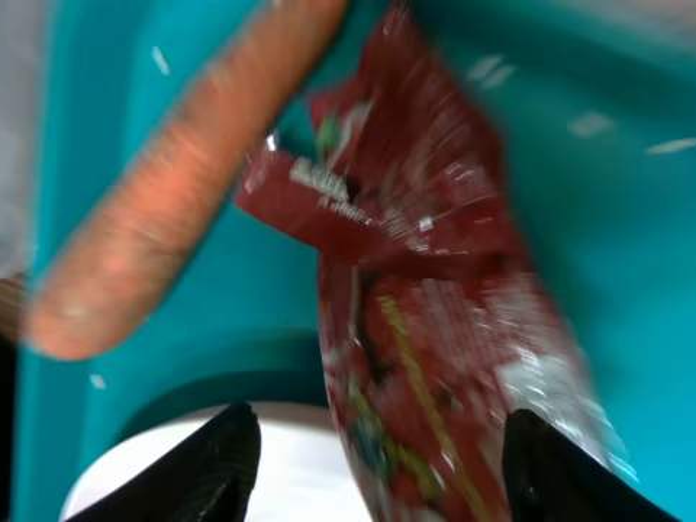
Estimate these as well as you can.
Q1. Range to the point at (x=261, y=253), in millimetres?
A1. 141 millimetres.

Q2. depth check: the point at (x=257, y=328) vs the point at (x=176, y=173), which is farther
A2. The point at (x=257, y=328).

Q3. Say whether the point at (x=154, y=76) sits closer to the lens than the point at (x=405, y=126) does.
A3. No.

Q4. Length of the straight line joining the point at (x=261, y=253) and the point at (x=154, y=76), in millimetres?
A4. 55 millimetres.

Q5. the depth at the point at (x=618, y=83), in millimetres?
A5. 100 millimetres.

